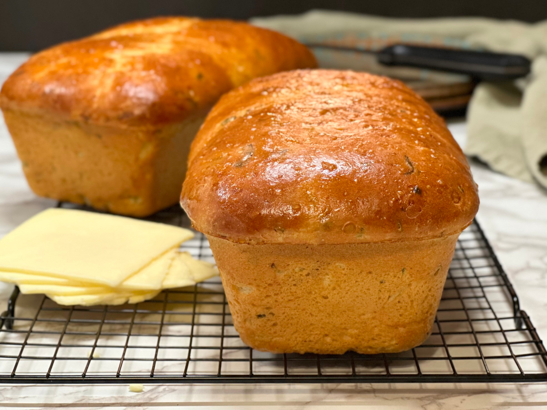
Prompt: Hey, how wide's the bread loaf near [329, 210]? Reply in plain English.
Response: 5 in

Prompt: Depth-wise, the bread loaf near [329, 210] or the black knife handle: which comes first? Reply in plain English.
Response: The closer one is the bread loaf.

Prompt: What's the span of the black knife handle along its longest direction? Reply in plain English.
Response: Maybe 5 in.

